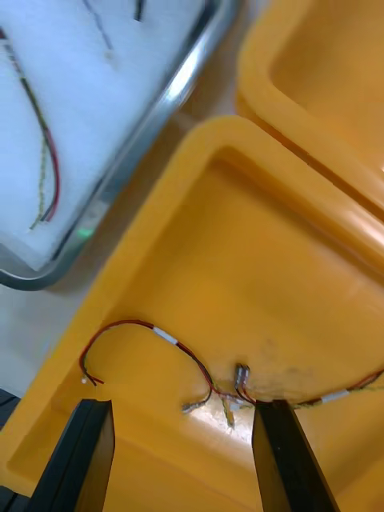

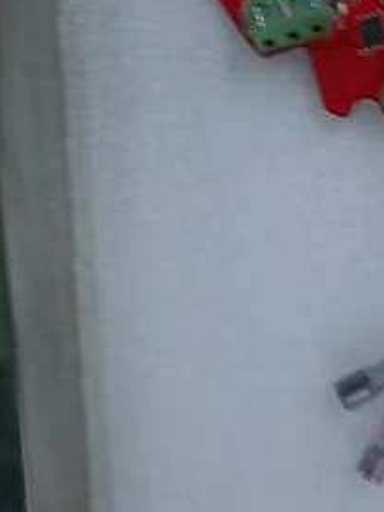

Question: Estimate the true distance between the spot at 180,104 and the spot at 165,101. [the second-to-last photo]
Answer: 0.009 metres.

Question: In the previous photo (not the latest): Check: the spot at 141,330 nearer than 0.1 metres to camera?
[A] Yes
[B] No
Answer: [B] No

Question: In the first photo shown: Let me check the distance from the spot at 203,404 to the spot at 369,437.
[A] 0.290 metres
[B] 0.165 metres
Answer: [B] 0.165 metres

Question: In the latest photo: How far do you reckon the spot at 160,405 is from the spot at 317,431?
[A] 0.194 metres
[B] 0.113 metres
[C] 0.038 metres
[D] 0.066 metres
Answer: [C] 0.038 metres

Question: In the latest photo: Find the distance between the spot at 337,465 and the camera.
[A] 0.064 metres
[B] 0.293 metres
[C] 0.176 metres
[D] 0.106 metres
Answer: [C] 0.176 metres

